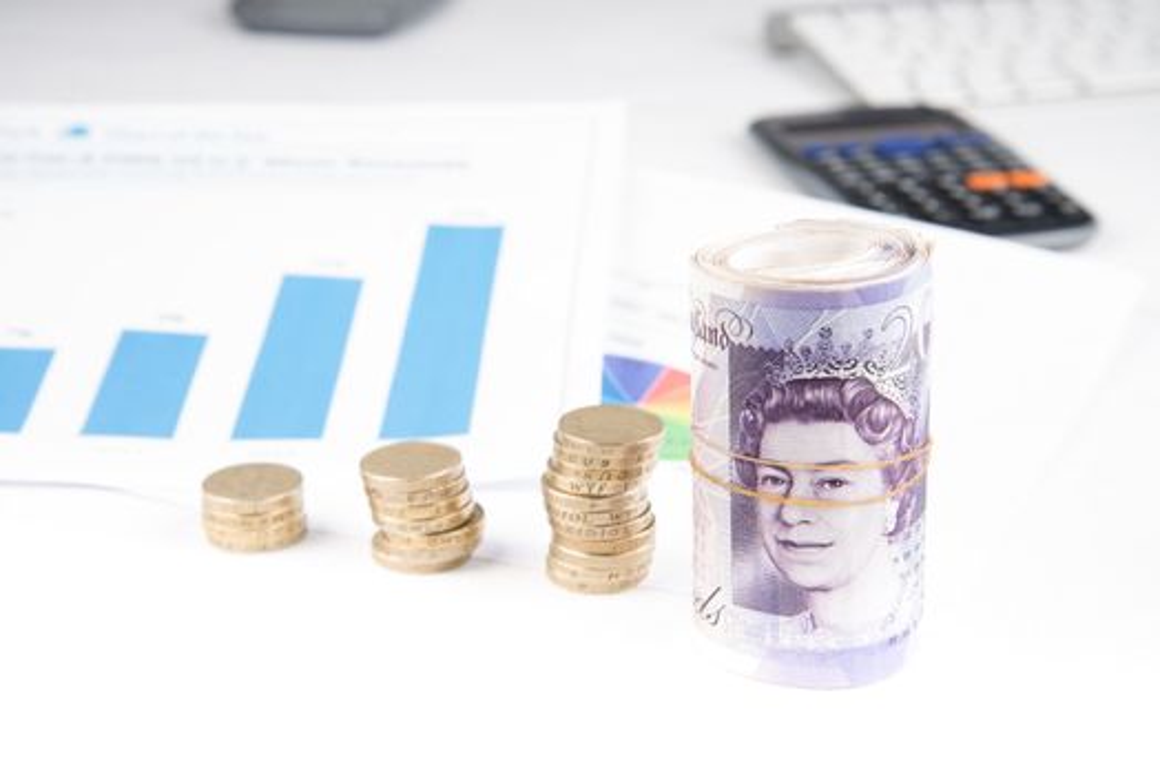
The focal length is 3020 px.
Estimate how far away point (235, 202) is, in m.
0.778
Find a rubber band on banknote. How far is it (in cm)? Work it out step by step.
Location: (804, 501)
Edges: (694, 472), (917, 483)
Span in pixels = sqrt((917 - 694)^2 + (483 - 472)^2) = 223 px
Physical span ≈ 4.4 cm
Distance = focal length * physical span / span in pixels = 3020 * 4.4 / 223 = 59.6 cm
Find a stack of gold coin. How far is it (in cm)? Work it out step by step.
Location: (601, 499)
Edges: (594, 592), (609, 406)
Span in pixels = sqrt((609 - 594)^2 + (592 - 406)^2) = 187 px
Physical span ≈ 4.0 cm
Distance = focal length * physical span / span in pixels = 3020 * 4.0 / 187 = 64.6 cm
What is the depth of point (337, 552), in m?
0.665
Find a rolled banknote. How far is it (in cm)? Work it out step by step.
Location: (811, 448)
Edges: (806, 683), (815, 222)
Span in pixels = sqrt((815 - 806)^2 + (683 - 222)^2) = 461 px
Physical span ≈ 9.1 cm
Distance = focal length * physical span / span in pixels = 3020 * 9.1 / 461 = 59.6 cm
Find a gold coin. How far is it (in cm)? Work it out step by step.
Location: (612, 428)
Edges: (558, 428), (663, 430)
Span in pixels = sqrt((663 - 558)^2 + (430 - 428)^2) = 105 px
Physical span ≈ 2.2 cm
Distance = focal length * physical span / span in pixels = 3020 * 2.2 / 105 = 63.3 cm
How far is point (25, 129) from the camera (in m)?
0.800
